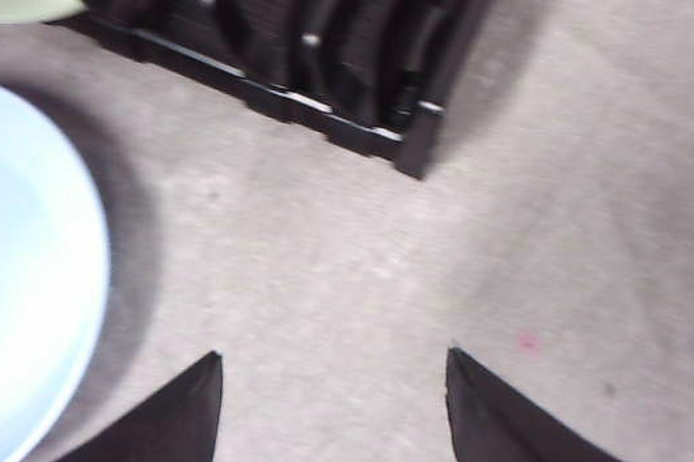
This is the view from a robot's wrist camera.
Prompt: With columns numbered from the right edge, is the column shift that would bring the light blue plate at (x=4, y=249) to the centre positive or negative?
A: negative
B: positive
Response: A

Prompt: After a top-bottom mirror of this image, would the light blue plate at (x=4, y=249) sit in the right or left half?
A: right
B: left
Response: B

